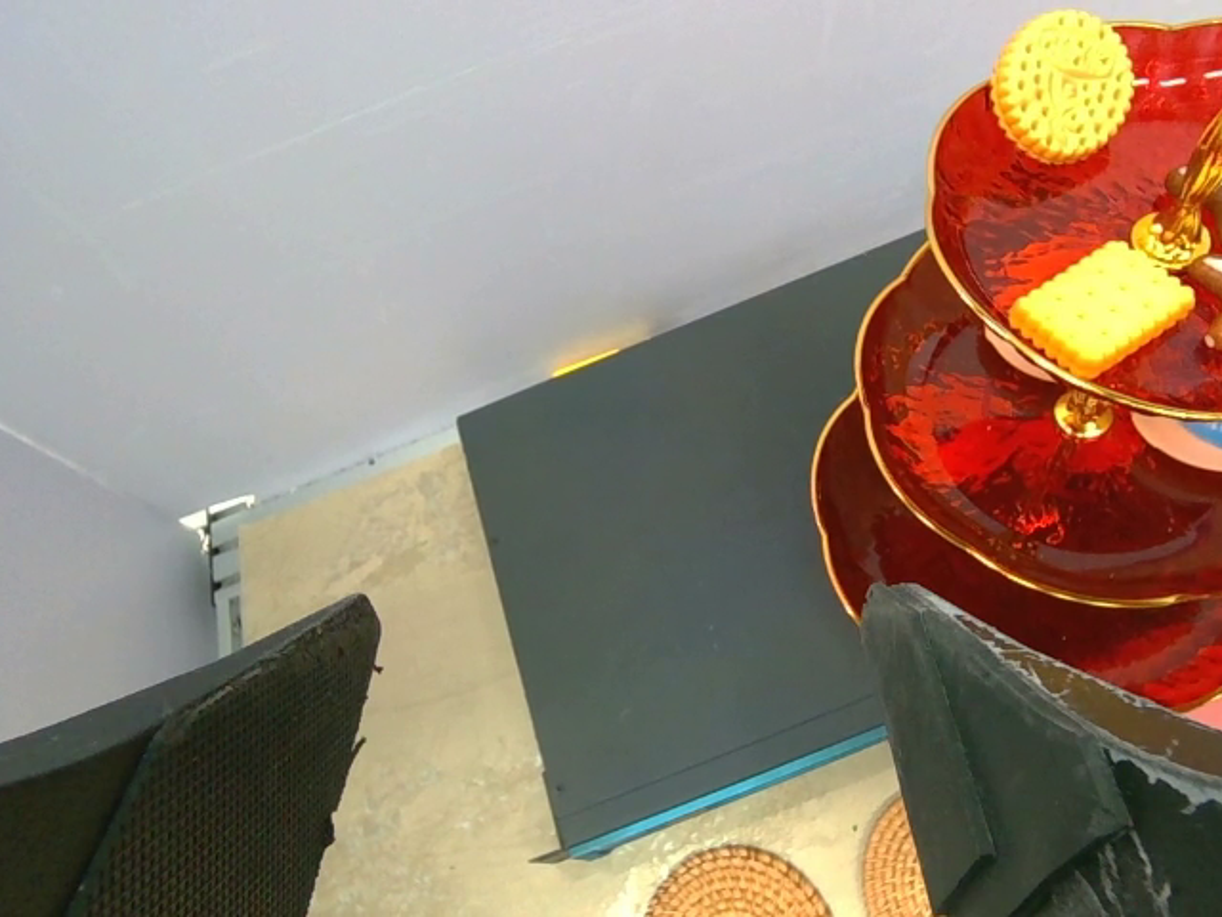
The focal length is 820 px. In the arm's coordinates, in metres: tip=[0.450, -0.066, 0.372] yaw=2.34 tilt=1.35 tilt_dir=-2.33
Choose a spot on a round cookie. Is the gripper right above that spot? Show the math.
Round cookie: at (1060, 77)
Spot straight below the gripper: (781, 823)
Error right in the picture ≈ 0.128 m
Error up in the picture ≈ 0.194 m
Picture right, in the arm's axes = (cos(yaw), sin(yaw)) = (cos(2.34), sin(2.34)) = (-0.696, 0.718)
Picture up, in the arm's axes = (-sin(yaw), cos(yaw)) = (-0.718, -0.696)
Move = error right × picture right + error up × picture up = 0.128 × (-0.696, 0.718) + 0.194 × (-0.718, -0.696) = (-0.228, -0.043) m
Goal = tip + move = (0.450, -0.066) + (-0.228, -0.043) = (0.222, -0.109) m
Length of the move = √((-0.228)² + (-0.043)²) = 0.232 m
Lined up (within 0.02 m)? 0.232 ≥ 0.02, so no
